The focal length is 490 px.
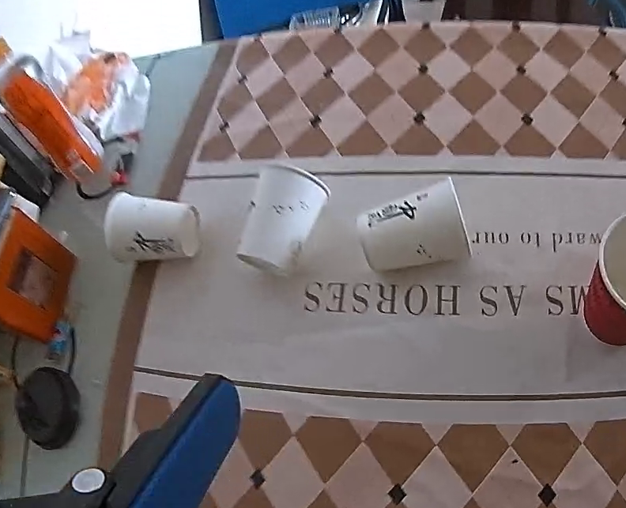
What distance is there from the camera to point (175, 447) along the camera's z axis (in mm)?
91

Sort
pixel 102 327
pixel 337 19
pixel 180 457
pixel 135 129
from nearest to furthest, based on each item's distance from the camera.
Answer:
pixel 180 457 → pixel 102 327 → pixel 135 129 → pixel 337 19

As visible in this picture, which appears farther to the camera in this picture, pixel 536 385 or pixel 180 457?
pixel 536 385

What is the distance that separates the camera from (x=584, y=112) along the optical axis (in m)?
0.477

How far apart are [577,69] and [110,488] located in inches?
24.62

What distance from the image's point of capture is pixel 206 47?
2.295 ft

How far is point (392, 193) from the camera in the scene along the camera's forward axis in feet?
1.613

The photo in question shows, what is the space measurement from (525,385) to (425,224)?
0.162 m

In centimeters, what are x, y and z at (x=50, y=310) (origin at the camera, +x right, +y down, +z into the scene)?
(-32.2, 6.9, 52.5)

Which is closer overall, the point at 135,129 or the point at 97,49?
the point at 135,129

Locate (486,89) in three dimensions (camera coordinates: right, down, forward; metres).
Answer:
(0.199, -0.196, 0.525)

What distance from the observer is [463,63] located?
553mm

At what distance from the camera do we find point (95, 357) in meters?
0.500

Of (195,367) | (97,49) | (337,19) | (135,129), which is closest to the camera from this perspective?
(195,367)

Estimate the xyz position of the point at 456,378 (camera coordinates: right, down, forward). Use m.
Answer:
(0.119, 0.107, 0.392)

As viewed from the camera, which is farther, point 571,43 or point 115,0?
point 115,0

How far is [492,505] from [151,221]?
41.1 cm

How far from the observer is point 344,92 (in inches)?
22.65

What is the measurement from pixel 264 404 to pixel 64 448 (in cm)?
25.4

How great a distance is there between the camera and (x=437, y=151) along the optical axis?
502 millimetres

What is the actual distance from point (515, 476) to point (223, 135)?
1.630ft

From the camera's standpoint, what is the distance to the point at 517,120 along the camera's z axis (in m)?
0.495

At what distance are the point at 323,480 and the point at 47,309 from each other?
14.73 inches
